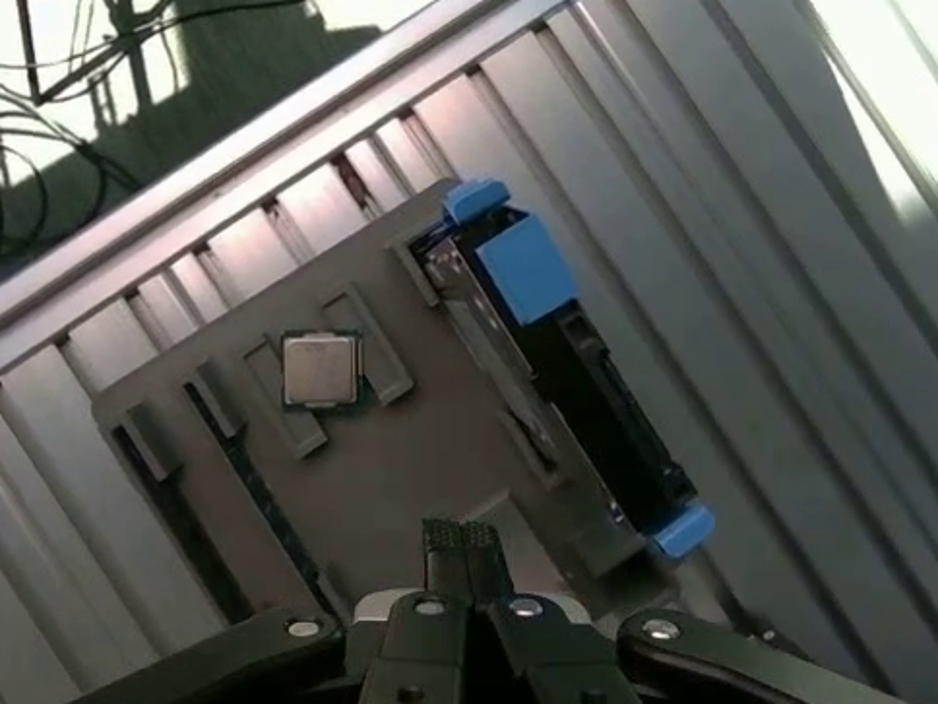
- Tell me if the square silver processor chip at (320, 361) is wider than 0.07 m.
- Nope
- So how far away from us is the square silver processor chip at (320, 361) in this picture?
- 13.8 in
